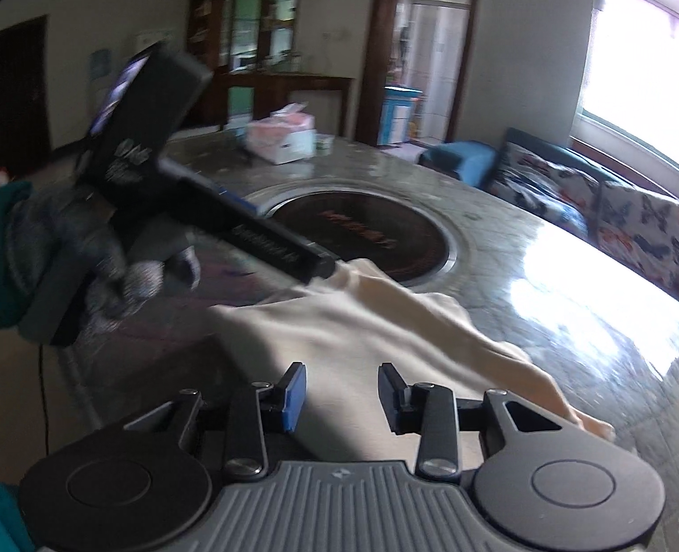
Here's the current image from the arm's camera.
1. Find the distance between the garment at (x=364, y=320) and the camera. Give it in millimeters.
Looks like 236 mm.
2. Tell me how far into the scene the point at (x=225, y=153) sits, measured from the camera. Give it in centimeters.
62.3 cm.
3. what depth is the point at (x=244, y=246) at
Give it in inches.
That's 6.6 in.
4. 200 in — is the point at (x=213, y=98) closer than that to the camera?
Yes
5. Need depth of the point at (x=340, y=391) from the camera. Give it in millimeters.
I'd say 186 mm.
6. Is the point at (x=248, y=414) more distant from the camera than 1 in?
Yes
